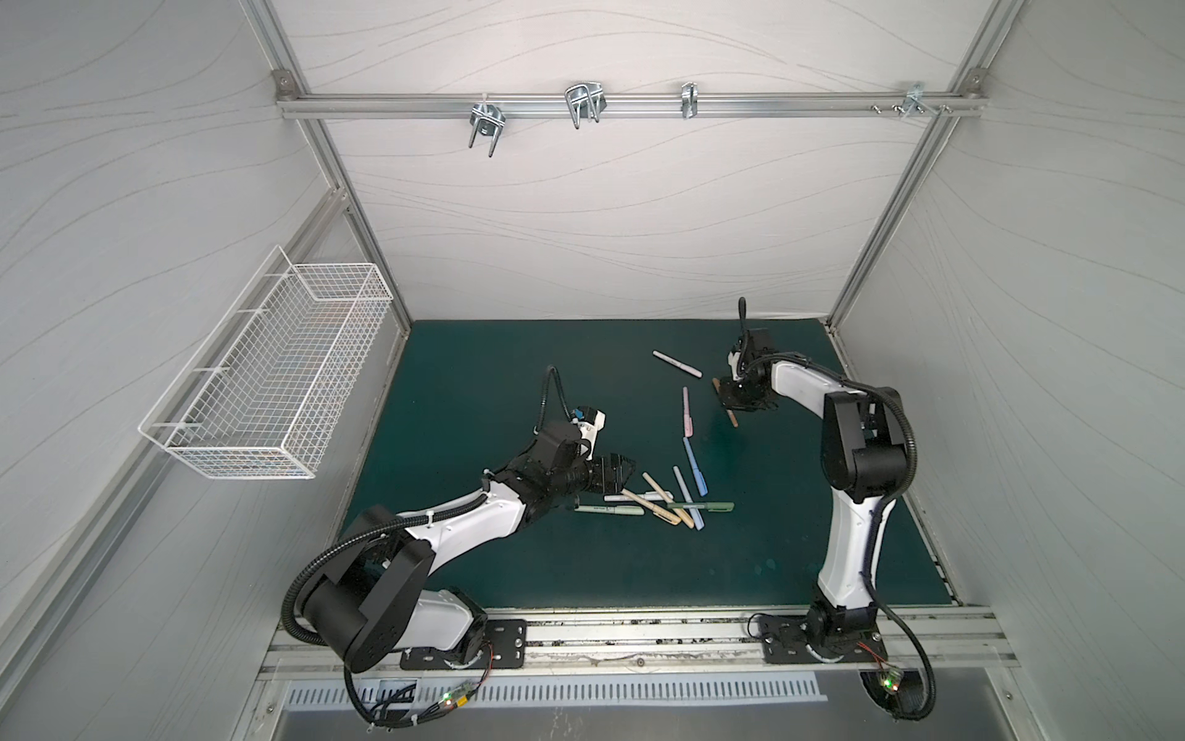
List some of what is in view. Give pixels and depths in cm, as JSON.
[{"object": "pale pink white pen", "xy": [676, 363], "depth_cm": 115.3}, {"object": "white wire basket", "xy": [271, 386], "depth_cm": 70.3}, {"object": "aluminium base rail", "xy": [696, 641], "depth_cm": 77.0}, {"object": "white slotted cable duct", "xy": [528, 690], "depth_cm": 71.7}]
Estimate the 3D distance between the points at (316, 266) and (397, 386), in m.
0.427
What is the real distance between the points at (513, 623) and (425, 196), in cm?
86.6
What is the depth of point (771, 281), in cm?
119.7
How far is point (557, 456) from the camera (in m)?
0.670
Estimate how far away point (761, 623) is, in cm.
77.0
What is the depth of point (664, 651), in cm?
74.9
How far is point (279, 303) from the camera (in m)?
0.742
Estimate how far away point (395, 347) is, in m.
1.224
